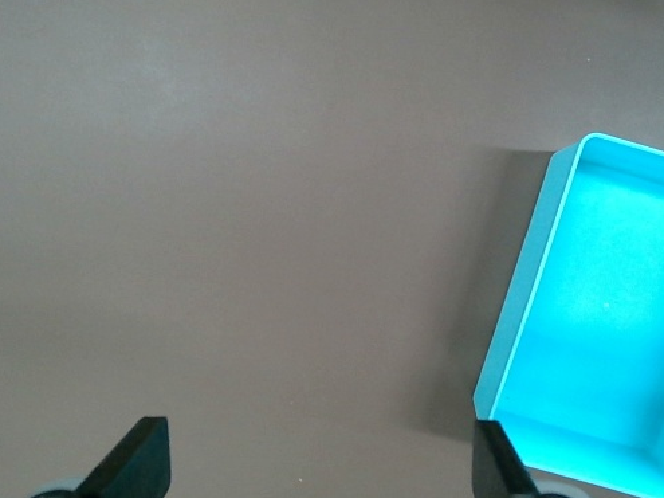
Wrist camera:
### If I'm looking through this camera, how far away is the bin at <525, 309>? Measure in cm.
47.4 centimeters

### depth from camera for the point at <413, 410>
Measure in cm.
59.7 centimeters

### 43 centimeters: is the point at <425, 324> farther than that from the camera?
yes

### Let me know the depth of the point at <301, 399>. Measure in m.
0.607 meters

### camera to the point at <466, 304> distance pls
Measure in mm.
579 millimeters

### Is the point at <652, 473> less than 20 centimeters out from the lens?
no

